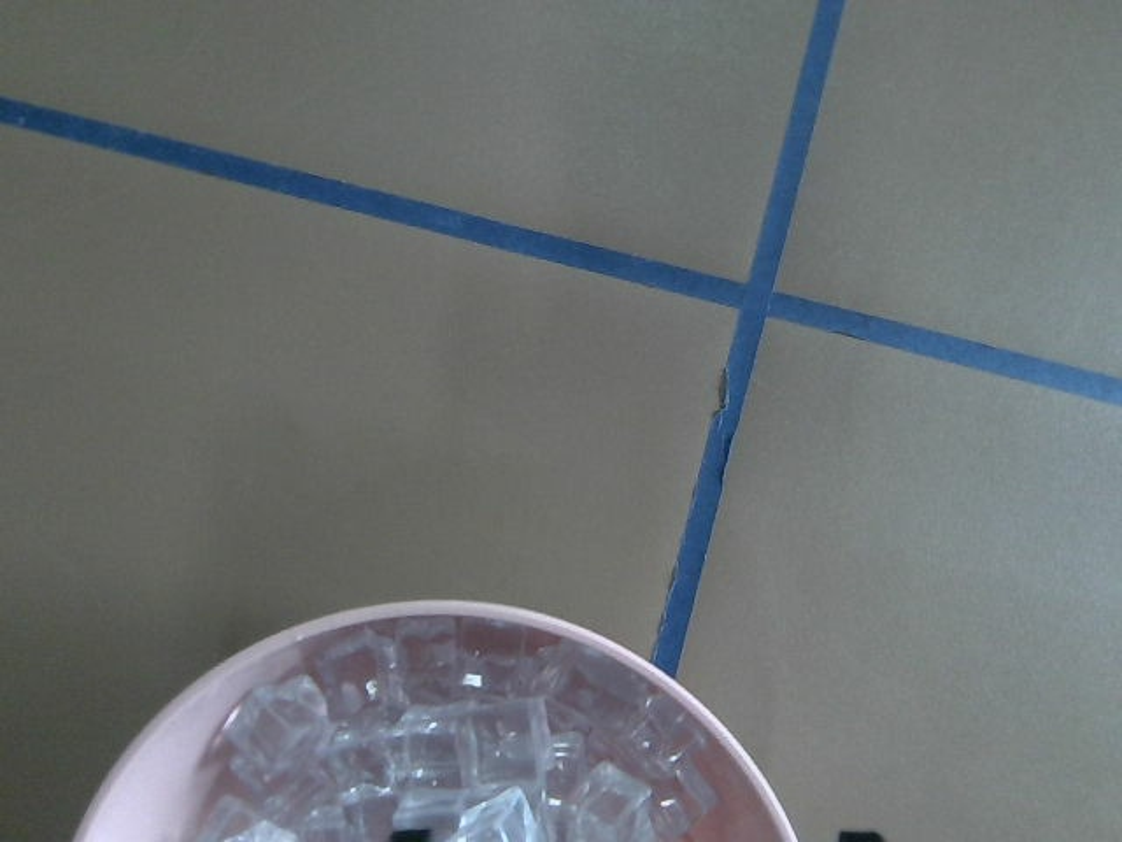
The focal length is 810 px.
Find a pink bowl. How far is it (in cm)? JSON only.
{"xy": [149, 799], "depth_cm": 23.2}
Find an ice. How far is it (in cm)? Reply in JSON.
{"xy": [504, 816], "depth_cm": 24.3}
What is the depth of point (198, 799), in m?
0.26
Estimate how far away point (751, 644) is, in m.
0.31
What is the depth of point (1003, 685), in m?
0.31
